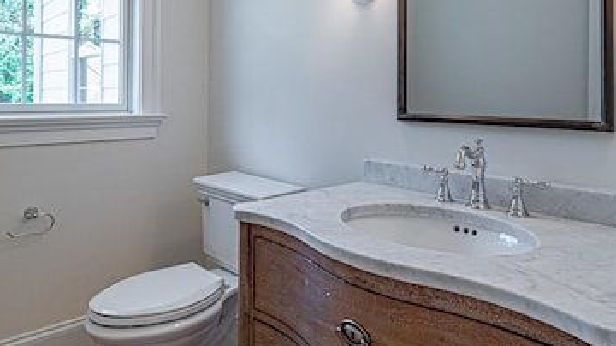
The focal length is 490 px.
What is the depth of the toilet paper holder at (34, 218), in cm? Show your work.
Endpoints: (6, 231), (56, 223)
Real span: about 21.1 cm
Span in the image = sqrt((56 - 6)^2 + (231 - 223)^2) = 51 px
Distance = focal length * real span / span in the image = 490 * 21.1 / 51 = 202.7 cm
